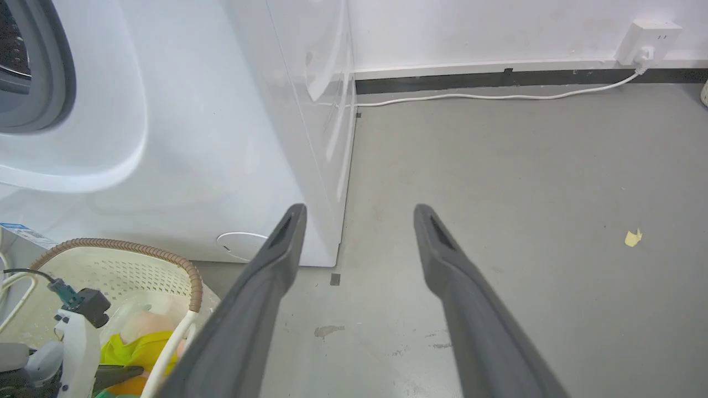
Prompt: closest to cam between the surface at (468, 342) and the surface at (243, 209)? Return JSON.
Response: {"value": "surface at (468, 342)"}

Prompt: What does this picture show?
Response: A gripper's two dark fingers reach over a grey floor, with a white washing machine and a basket of colourful items on the left and a plugged-in cable by the wall.

Prompt: I'd like the distance from the camera to the socket at (647, 33). Give it in m. Return JSON.
Response: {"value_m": 0.555}

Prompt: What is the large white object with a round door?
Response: It is a front-loading washing machine.

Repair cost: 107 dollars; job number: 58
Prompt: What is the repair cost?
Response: 107 dollars

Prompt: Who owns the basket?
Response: I can't tell from the photo who owns the basket.

Prompt: What's the distance from my viewpoint to the washing machine at (193, 137), in m? Return JSON.
Response: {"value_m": 0.228}

Prompt: Need depth of the surface at (270, 86) from the camera. Give it in m. Return JSON.
Response: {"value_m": 0.196}

